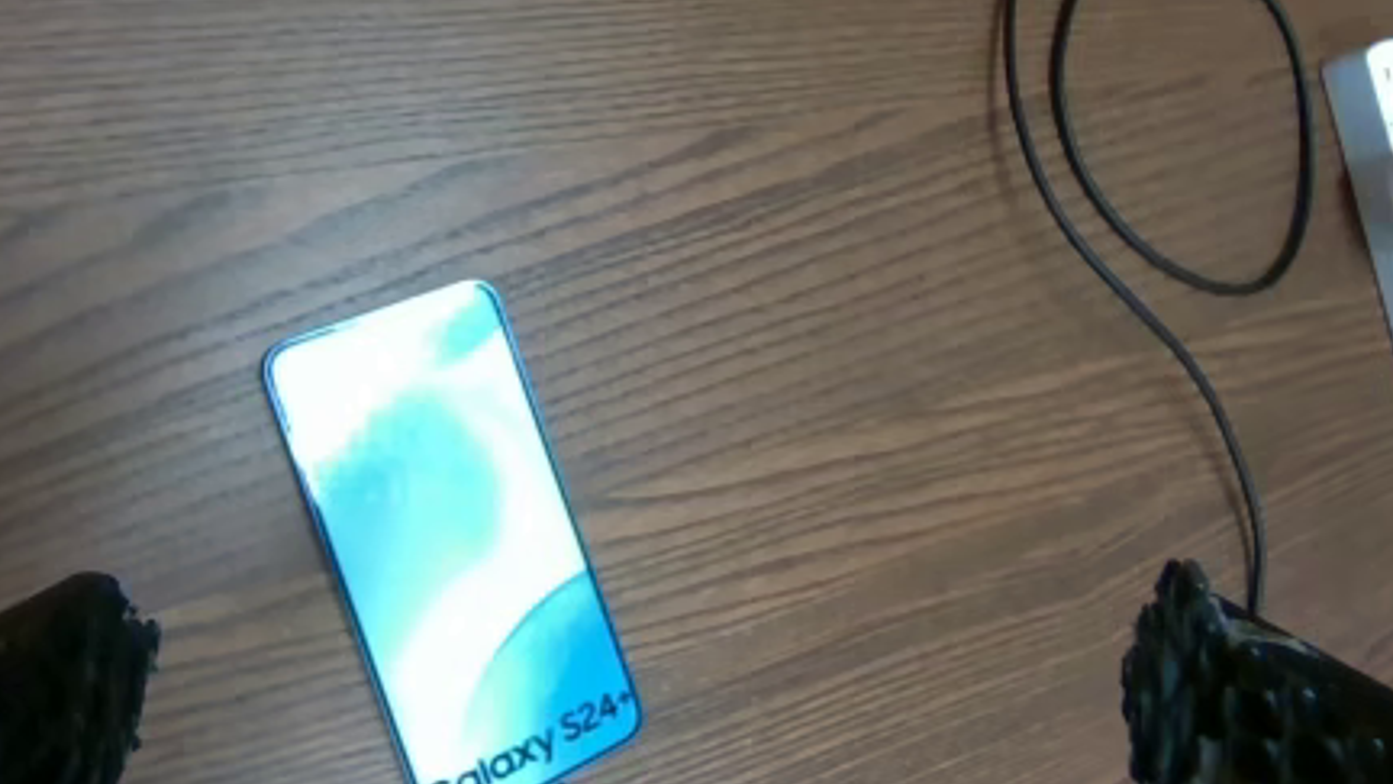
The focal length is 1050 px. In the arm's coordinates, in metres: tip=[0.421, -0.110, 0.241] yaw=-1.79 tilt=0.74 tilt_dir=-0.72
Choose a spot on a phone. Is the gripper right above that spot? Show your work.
Phone: pixel (401, 392)
Where the gripper would land: (318, 506)
Error right in the picture ≈ 0.022 m
Error up in the picture ≈ 0.035 m
Picture right, in the arm's axes = (cos(yaw), sin(yaw)) = (cos(-1.79), sin(-1.79)) = (-0.217, -0.976)
Picture up, in the arm's axes = (-sin(yaw), cos(yaw)) = (0.976, -0.217)
Move = error right × picture right + error up × picture up = 0.022 × (-0.217, -0.976) + 0.035 × (0.976, -0.217) = (0.029, -0.029) m
Target = tip + move = (0.421, -0.110) + (0.029, -0.029) = (0.450, -0.139) m
Length of the move = √(0.029² + (-0.029)²) = 0.041 m
Lined up (within 0.02 m)? 0.041 ≥ 0.02, so no
